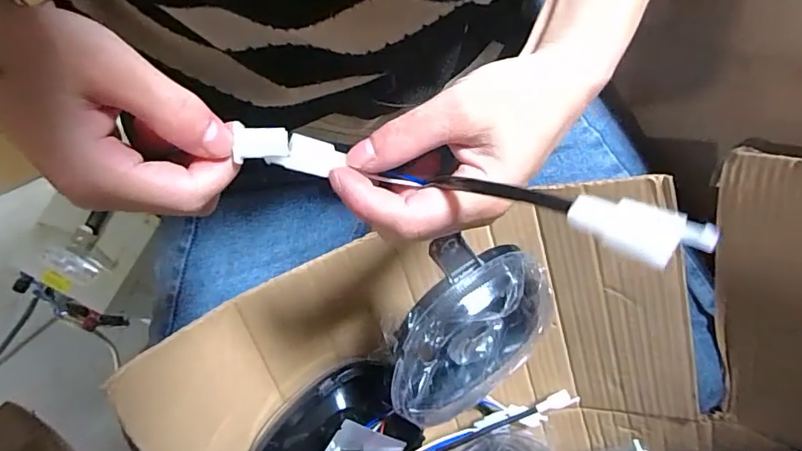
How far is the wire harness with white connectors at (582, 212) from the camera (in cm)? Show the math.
Edges: (234, 129), (714, 252)
Real span: about 16.9 cm
Apparent span = sqrt((714 - 234)^2 + (252 - 129)^2) = 496 px
Focal length: about 490 px
Distance = focal length * real span / apparent span = 490 * 16.9 / 496 = 16.7 cm
